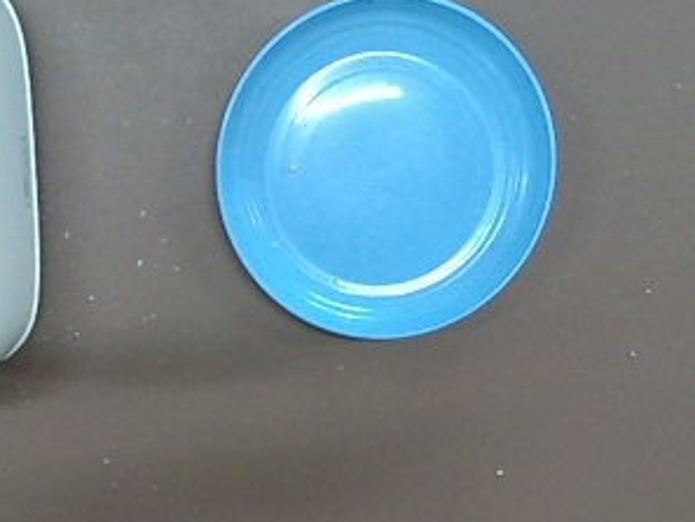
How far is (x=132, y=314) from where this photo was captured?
548 millimetres

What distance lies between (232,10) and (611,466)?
379 millimetres

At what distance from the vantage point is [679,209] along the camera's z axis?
60.1 cm

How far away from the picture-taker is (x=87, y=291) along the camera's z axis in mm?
542

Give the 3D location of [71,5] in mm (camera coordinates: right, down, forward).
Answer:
(-159, -146, 523)

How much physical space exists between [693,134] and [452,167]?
0.509ft

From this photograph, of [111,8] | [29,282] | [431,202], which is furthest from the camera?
[431,202]

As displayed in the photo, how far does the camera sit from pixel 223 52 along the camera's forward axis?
1.777 ft

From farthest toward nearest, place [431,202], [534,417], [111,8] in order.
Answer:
[534,417] → [431,202] → [111,8]

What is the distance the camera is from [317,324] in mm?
545

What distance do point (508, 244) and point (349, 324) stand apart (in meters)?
0.107

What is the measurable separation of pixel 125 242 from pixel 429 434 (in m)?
0.229

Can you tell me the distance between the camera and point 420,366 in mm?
584

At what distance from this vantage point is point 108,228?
54.1cm

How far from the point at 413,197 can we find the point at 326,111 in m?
0.073

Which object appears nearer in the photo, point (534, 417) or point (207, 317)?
point (207, 317)

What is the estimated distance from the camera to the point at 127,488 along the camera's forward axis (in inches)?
22.02

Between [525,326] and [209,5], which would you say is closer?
[209,5]

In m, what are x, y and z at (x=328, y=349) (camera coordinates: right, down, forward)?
(-0.012, 0.057, 0.572)

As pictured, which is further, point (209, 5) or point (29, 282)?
point (209, 5)

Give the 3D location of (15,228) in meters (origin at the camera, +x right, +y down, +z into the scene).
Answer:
(-0.172, -0.017, 0.458)

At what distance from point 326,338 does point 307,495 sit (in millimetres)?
105

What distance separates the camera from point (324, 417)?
0.576 m
